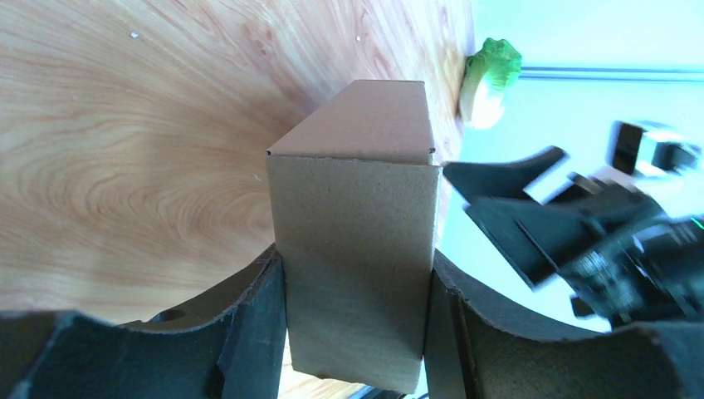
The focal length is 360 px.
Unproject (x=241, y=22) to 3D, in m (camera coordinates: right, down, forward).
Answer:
(-0.063, -0.097, 0.190)

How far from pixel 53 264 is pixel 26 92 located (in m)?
0.06

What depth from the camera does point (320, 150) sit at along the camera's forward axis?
100 millimetres

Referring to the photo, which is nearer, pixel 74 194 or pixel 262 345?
pixel 262 345

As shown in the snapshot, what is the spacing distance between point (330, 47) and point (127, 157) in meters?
0.17

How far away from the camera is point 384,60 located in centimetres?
37.0

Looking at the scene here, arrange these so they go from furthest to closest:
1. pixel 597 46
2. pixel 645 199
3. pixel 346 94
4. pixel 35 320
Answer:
pixel 597 46, pixel 645 199, pixel 346 94, pixel 35 320

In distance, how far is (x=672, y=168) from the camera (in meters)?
0.28

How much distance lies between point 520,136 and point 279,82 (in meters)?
0.79

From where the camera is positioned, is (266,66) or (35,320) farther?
(266,66)

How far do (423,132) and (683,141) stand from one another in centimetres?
28.4

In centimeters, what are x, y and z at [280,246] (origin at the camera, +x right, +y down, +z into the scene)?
(-2.5, 1.4, 11.4)

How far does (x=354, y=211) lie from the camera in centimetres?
10.4

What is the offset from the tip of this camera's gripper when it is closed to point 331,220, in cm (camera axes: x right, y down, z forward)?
(-0.6, -1.2, -4.3)

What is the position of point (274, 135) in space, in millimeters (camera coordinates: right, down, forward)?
(-54, -43, 232)

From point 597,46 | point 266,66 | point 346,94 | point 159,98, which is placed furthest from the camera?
point 597,46

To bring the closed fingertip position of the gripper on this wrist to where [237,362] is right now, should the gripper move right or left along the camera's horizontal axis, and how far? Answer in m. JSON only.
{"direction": "left", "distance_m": 0.022}

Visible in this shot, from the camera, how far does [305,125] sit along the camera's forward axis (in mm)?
127

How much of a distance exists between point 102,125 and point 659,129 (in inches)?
14.58

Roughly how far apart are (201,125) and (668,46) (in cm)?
93.9

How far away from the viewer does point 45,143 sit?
12.2 cm

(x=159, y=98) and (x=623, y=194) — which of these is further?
(x=623, y=194)

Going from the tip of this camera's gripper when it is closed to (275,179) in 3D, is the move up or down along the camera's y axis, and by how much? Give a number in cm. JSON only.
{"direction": "up", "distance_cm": 2.4}

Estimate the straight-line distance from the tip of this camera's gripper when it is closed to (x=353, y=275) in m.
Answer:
0.04

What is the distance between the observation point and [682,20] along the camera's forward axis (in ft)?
2.15

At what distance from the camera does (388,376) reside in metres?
0.13

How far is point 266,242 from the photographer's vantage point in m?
0.24
